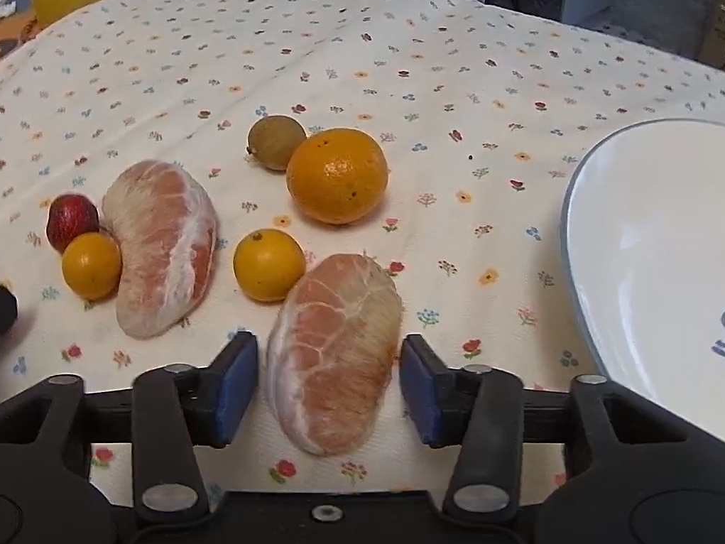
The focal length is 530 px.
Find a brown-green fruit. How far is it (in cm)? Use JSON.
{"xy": [273, 143], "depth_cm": 23.7}
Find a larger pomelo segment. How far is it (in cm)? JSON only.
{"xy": [167, 248], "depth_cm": 19.1}
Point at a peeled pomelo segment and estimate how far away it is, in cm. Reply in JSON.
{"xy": [334, 354], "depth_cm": 13.4}
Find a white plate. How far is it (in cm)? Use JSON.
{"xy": [571, 205], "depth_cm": 16.6}
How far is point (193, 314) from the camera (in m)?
0.19
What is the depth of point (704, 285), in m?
0.18
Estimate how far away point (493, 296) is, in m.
0.18
